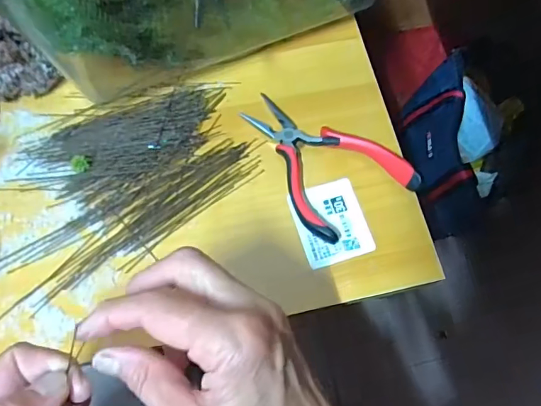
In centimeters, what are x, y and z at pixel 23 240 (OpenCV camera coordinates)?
(-17.1, 2.6, 33.9)

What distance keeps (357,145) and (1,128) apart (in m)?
0.272

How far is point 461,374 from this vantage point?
0.768 meters

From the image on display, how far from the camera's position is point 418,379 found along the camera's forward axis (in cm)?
76.2

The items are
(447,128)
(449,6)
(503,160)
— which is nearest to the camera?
(447,128)

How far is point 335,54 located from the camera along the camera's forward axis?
0.394 metres

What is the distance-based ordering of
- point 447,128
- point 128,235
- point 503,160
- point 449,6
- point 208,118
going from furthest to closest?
point 449,6 → point 503,160 → point 447,128 → point 208,118 → point 128,235

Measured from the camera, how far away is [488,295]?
0.772 metres

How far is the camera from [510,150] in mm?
747

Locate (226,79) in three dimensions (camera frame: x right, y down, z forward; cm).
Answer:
(-3.6, -10.1, 38.6)

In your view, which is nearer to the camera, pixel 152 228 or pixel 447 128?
pixel 152 228

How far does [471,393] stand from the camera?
75.6 centimetres

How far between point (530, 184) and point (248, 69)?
56.2 cm

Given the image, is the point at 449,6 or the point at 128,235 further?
the point at 449,6

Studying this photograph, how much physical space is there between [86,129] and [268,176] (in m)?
0.144

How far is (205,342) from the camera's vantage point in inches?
7.67

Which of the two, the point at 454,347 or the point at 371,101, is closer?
the point at 371,101

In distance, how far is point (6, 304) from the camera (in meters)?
0.323

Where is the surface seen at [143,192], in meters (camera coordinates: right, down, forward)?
(-0.092, -0.008, 0.349)

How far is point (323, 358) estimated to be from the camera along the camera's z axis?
785mm

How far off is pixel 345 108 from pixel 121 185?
18.4cm

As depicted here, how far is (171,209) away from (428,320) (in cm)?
61.0

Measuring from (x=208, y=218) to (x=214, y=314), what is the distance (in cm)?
15.0
